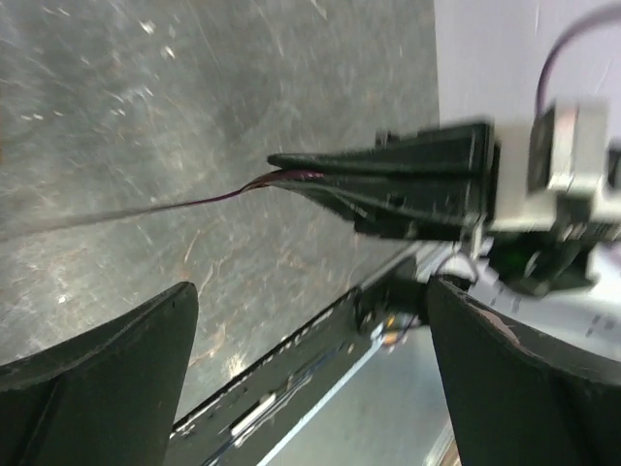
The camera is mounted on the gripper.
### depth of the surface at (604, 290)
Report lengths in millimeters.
Estimated at 372 millimeters.

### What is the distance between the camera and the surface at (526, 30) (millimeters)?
About 720 millimeters from the camera.

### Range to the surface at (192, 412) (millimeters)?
That's 420 millimeters.

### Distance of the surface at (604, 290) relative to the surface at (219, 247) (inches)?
Around 14.3 inches.

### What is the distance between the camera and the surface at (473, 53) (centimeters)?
78.1 centimeters.

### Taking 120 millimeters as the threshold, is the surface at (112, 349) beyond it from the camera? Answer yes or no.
No

